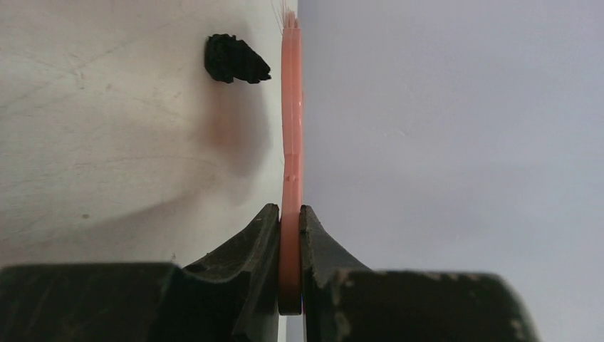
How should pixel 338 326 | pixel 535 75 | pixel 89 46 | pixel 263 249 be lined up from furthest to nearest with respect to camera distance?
1. pixel 535 75
2. pixel 89 46
3. pixel 263 249
4. pixel 338 326

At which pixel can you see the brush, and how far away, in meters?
(290, 107), 0.150 meters

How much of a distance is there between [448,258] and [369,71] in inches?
10.33

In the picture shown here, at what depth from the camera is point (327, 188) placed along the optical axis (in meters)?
0.428

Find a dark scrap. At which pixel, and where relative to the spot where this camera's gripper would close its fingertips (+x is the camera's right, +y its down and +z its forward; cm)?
(236,58), offset (-3.7, -9.3, 5.2)

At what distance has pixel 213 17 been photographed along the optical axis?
7.58 inches

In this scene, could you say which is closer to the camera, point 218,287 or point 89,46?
point 218,287

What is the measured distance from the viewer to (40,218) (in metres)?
0.103

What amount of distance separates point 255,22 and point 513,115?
312mm

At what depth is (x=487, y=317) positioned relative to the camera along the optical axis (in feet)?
0.099

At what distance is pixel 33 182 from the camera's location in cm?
10.0

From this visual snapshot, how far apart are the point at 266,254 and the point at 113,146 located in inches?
3.38

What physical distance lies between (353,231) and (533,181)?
22.4 centimetres

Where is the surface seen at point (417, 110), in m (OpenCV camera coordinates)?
(0.147, -0.081, 0.388)

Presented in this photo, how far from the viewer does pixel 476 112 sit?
0.369 m

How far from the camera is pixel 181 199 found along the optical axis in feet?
0.572

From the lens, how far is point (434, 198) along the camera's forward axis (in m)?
0.392

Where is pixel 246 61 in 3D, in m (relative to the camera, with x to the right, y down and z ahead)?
(-0.036, -0.077, 0.209)

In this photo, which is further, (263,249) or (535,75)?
(535,75)
